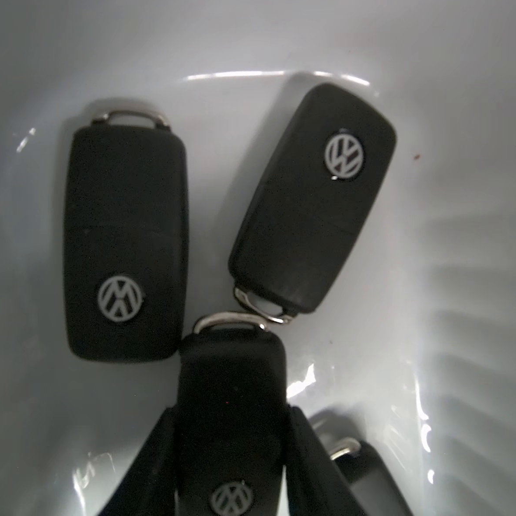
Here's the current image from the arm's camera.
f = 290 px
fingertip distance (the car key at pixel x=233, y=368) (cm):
3
